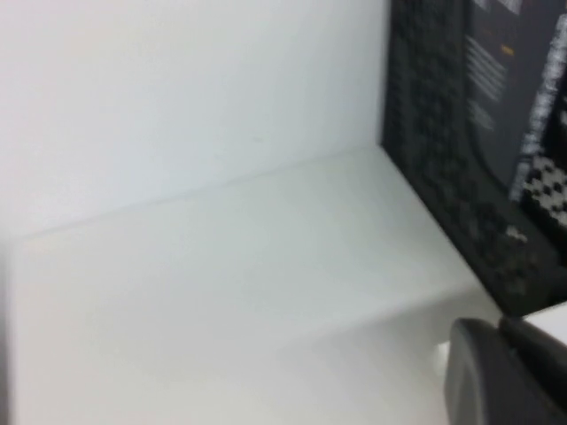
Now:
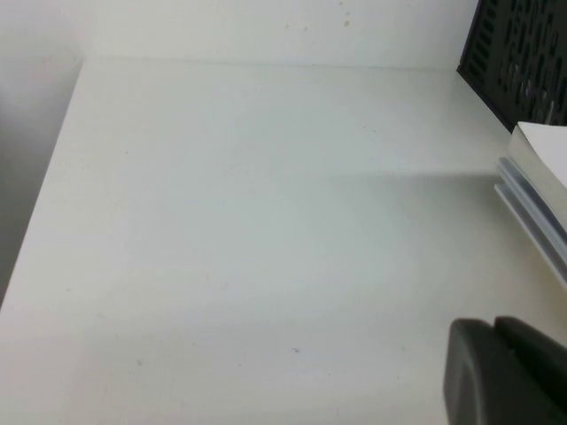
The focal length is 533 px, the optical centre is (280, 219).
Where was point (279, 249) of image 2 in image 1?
out of view
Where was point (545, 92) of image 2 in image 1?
[465, 203]
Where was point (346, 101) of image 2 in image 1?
[284, 230]
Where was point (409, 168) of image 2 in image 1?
[354, 311]
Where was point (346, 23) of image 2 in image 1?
[267, 146]
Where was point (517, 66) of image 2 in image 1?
[436, 169]
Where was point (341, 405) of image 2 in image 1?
out of view
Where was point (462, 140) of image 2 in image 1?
[398, 254]
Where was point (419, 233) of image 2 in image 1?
[372, 402]
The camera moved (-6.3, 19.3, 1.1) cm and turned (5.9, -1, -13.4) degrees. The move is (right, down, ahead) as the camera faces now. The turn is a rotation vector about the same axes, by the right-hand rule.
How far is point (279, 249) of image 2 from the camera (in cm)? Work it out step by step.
Same point in image 1: out of view, so can't triangulate
Estimated depth ≈ 36.9 cm
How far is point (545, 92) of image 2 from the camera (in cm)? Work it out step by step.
Same point in image 1: (465, 203)
Lens distortion: small
With the camera's turn undone = (465, 203) rotated by (-5.9, 1, 13.4) degrees = (469, 303)
Disparity in y = 303 - 92 = 211 px
Pixels from centre = 303 - 219 = 84 px
Depth = (focal length * move down - pixels from centre * move ahead) / disparity = (533 * 19.3 - 84 * 1.1) / 211 = (10286.9 - 92.4) / 211 = 10194.5 / 211 = 48.3 cm
